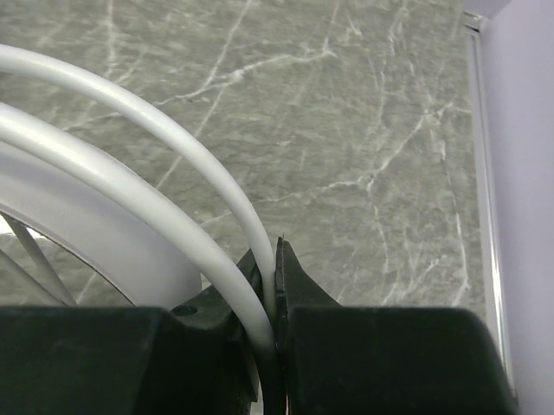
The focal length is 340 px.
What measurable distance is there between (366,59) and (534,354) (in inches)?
18.46

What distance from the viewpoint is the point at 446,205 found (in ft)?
1.54

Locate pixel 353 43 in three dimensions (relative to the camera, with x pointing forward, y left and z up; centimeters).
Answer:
(49.1, -10.2, 23.6)

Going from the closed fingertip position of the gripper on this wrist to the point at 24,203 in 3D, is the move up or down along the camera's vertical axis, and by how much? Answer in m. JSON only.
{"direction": "up", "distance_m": 0.019}

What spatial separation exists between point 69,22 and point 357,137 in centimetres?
36.1

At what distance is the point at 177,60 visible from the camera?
40.0 cm

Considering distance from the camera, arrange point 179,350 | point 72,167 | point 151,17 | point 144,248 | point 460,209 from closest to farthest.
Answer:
point 179,350 → point 72,167 → point 144,248 → point 151,17 → point 460,209

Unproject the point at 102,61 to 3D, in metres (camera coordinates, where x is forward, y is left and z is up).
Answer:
(0.372, 0.199, 0.159)

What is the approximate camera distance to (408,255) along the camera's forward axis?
431 millimetres

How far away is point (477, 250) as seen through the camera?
46.8cm

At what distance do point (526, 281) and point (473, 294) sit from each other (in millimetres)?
101

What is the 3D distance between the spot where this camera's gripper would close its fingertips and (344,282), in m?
0.27

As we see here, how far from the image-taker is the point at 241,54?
0.43 meters

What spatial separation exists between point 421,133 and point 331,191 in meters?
0.18

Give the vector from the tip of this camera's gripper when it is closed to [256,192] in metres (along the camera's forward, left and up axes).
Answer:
(0.240, 0.025, 0.034)

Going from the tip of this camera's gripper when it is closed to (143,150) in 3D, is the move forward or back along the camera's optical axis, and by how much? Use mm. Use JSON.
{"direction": "forward", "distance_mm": 212}

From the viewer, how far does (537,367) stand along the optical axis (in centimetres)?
44.7

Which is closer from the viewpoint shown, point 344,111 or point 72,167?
point 72,167

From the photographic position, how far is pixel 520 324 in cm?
47.2

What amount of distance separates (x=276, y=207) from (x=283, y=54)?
0.21m

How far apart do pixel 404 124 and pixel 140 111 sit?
1.490 ft

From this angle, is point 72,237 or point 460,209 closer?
point 72,237

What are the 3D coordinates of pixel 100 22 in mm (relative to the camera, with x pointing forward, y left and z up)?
(382, 207, 208)

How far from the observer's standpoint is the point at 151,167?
36.0 centimetres

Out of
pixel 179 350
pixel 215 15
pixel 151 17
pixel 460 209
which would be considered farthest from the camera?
pixel 460 209

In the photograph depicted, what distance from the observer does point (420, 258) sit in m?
0.43
